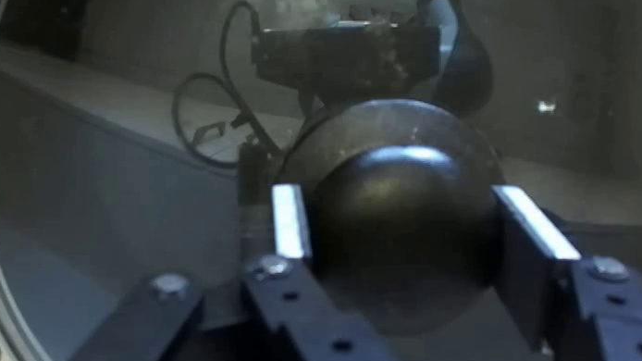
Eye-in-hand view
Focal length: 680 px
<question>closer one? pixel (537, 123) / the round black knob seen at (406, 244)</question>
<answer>the round black knob seen at (406, 244)</answer>
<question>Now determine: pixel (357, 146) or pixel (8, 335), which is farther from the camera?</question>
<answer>pixel (8, 335)</answer>
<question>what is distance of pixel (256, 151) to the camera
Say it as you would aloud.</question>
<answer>twenty centimetres</answer>
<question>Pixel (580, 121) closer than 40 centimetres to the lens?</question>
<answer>yes</answer>
